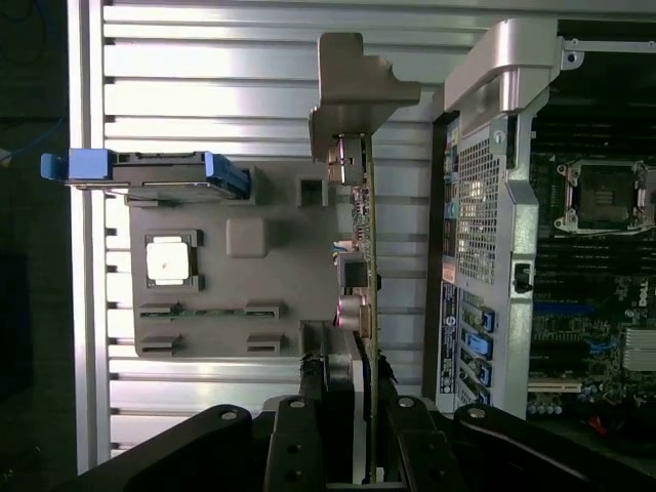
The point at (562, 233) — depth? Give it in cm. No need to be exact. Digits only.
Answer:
41
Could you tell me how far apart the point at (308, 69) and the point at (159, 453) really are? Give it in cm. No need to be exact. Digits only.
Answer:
41
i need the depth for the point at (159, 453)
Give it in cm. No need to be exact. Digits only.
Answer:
8
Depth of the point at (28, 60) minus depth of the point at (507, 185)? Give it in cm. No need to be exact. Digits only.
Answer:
100
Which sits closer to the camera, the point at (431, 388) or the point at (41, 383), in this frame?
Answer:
point at (431, 388)
